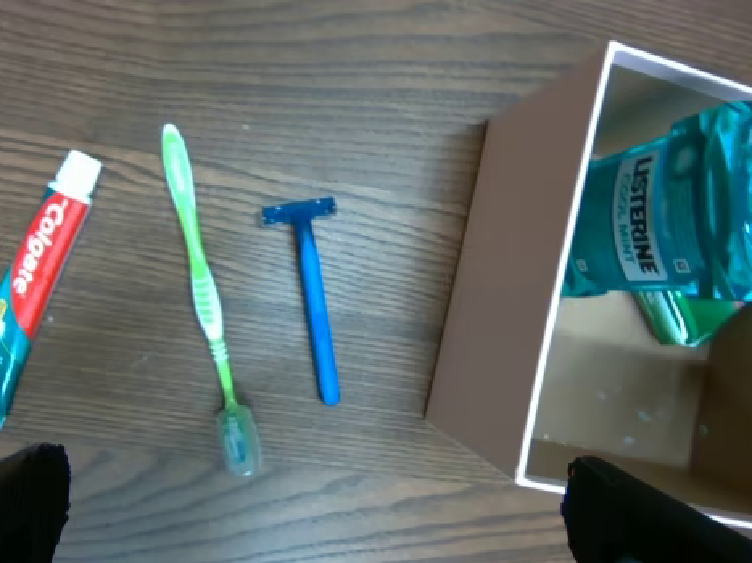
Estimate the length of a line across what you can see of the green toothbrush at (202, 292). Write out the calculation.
Real size: about 18.6 cm
Edge pixels: (162, 131), (249, 475)
Size in pixels = sqrt((249 - 162)^2 + (475 - 131)^2) = 355 px
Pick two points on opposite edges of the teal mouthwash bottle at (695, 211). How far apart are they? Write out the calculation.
Real size: about 7.0 cm
Edge pixels: (693, 297), (699, 115)
Size in pixels = sqrt((699 - 693)^2 + (297 - 115)^2) = 182 px
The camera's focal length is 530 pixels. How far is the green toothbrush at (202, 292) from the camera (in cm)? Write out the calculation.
Distance = focal length * real size / size in pixels = 530 * 18.6 / 355 = 27.8 cm
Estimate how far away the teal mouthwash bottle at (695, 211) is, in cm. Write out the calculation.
Distance = focal length * real size / size in pixels = 530 * 7.0 / 182 = 20.4 cm
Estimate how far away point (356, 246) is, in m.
0.299
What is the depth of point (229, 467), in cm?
28.7
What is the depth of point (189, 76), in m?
0.284
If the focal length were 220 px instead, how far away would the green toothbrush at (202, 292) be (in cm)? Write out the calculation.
Distance = focal length * real size / size in pixels = 220 * 18.6 / 355 = 11.5 cm
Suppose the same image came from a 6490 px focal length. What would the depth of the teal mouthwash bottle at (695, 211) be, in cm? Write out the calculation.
Distance = focal length * real size / size in pixels = 6490 * 7.0 / 182 = 249.6 cm
